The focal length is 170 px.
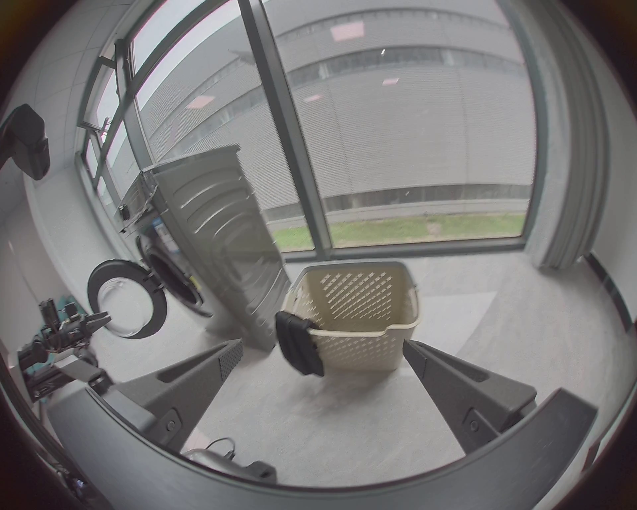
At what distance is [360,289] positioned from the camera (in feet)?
2.09

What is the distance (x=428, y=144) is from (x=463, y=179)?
0.29m

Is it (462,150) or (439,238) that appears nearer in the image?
(462,150)

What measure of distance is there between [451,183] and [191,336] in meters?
1.85

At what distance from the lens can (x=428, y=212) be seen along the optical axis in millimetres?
923

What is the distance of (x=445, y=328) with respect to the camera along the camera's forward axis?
1.976ft

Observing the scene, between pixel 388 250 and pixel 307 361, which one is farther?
pixel 388 250

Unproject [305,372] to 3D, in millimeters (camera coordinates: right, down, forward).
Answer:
(-45, 384, 488)

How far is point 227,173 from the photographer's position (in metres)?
0.55

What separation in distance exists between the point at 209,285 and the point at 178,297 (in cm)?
46.4

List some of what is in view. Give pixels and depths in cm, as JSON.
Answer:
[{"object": "black garment", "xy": [298, 342], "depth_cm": 42.1}, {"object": "cream laundry basket", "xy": [398, 292], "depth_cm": 57.8}, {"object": "grey washing machine", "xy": [213, 218], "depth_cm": 49.6}]

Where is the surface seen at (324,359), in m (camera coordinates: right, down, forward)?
(0.019, 0.377, 0.554)

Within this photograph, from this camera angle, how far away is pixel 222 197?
528 mm

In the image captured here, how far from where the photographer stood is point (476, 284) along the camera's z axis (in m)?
0.71

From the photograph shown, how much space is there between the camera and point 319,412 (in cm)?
47.9

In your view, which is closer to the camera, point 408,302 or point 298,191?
point 408,302

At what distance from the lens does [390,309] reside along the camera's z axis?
2.136 ft

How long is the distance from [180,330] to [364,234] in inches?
58.28
